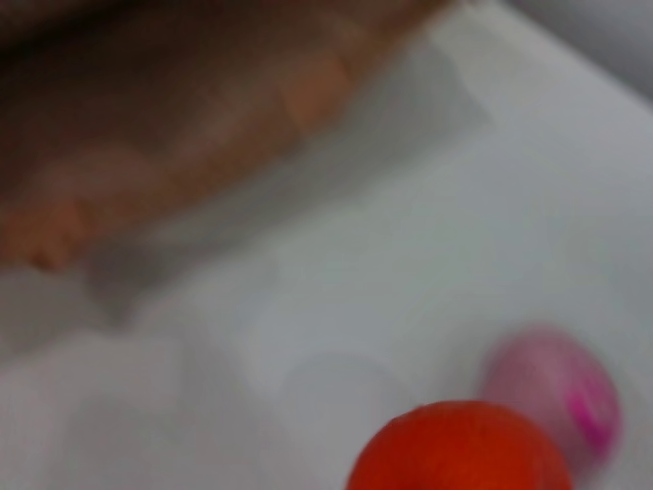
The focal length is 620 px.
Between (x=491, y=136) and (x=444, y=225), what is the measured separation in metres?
0.075

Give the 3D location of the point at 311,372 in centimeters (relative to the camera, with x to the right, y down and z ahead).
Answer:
(-1.1, 6.6, 32.4)

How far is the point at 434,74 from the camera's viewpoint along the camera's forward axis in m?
0.425

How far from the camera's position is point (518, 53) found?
1.415 ft

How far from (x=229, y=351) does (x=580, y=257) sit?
202 millimetres

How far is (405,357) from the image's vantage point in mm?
326

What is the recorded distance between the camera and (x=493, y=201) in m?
0.371

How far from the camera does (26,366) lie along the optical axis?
33.1cm

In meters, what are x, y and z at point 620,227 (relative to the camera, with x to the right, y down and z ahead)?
(0.165, -0.011, 0.359)

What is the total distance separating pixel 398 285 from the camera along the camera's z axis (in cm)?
34.6

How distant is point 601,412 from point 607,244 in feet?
0.415

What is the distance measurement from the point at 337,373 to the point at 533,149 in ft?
0.618

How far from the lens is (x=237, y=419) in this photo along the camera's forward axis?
0.314 metres

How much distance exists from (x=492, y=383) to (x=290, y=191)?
168mm

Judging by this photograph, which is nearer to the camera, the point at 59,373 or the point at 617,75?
the point at 59,373

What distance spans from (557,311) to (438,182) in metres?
0.104

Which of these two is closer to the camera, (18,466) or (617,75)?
(18,466)

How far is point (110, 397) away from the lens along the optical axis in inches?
12.67

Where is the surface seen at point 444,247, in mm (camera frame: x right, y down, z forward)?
(64, 1, 356)

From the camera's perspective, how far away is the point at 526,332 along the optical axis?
0.330 metres

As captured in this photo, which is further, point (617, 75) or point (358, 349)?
point (617, 75)
